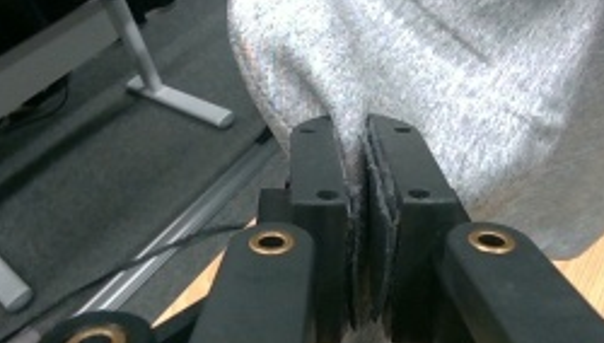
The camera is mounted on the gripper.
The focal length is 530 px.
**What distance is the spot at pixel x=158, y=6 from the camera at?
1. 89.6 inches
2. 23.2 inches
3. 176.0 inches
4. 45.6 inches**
1. 89.6 inches

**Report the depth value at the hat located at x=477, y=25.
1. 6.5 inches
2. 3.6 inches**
1. 6.5 inches

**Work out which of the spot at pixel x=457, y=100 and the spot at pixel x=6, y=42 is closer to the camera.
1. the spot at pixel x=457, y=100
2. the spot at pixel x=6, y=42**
1. the spot at pixel x=457, y=100

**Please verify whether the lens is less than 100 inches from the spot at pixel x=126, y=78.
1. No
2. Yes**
2. Yes

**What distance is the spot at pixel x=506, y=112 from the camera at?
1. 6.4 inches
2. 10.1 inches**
1. 6.4 inches

